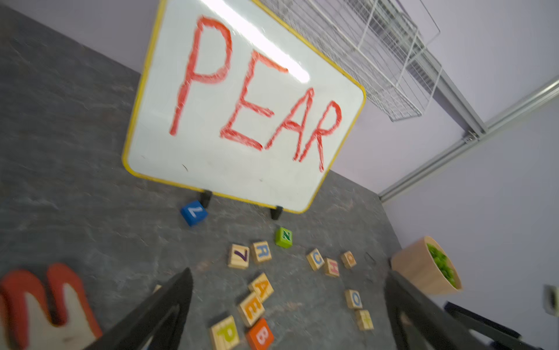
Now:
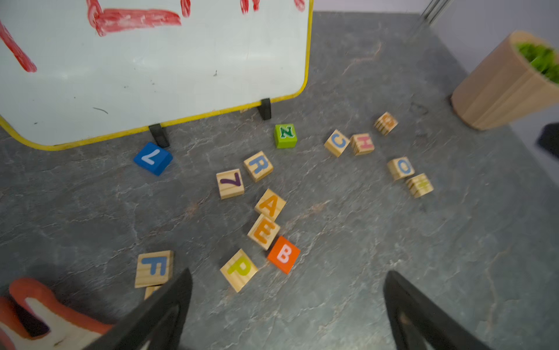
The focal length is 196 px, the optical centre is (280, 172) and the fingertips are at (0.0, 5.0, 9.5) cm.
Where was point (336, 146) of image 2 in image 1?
[315, 261]
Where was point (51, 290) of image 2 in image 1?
[82, 286]
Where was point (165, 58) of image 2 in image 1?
[241, 160]
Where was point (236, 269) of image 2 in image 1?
[224, 333]
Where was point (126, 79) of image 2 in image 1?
[213, 160]
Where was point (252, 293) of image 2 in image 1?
out of view
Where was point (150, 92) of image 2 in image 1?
[220, 172]
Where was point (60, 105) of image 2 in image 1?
[168, 156]
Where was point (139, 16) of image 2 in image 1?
[244, 139]
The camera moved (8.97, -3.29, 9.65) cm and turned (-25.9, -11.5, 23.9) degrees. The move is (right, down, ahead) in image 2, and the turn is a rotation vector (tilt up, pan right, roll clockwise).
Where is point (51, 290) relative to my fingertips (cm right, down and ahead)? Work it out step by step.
Same point in image 1: (82, 286)
Lens distortion: small
With the camera's turn undone = (82, 286) rotated by (25.9, 11.5, -23.9) degrees = (201, 223)
Shift in x = 201 − 51 = 150 px
Pixels from centre = 201 − 280 = -79 px
Depth = (focal length × move right − pixels from centre × move ahead) / shift = (196 × 8.97 − (-79) × 9.65) / 150 = (1758.12 − (-762.35)) / 150 = 2520.47 / 150 = 16.8 cm
Right of the camera ≈ -19.8 cm
Down from the camera ≈ 9.5 cm
From the fingertips = (right, down, depth) − fingertips = (-19.8, 9.5, 16.8) − (0.0, 5.0, 9.5) = (-19.8, 4.5, 7.3) cm
Is that point where the fingertips would close? no
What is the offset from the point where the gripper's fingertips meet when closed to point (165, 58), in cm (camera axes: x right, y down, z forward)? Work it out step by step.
Same point in image 1: (241, 160)
Lens distortion: small
With the camera's turn undone = (241, 160) rotated by (25.9, 11.5, -23.9) degrees = (257, 77)
Shift in x = 257 − 165 = 92 px
Pixels from centre = 257 − 280 = -23 px
Depth = (focal length × move right − pixels from centre × move ahead) / shift = (196 × 8.97 − (-23) × 9.65) / 92 = (1758.12 − (-221.95)) / 92 = 1980.07 / 92 = 21.5 cm
Right of the camera ≈ -12.6 cm
Down from the camera ≈ -11.7 cm
From the fingertips = (right, down, depth) − fingertips = (-12.6, -11.7, 21.5) − (0.0, 5.0, 9.5) = (-12.6, -16.7, 12.0) cm
Is that point where the fingertips would close? no
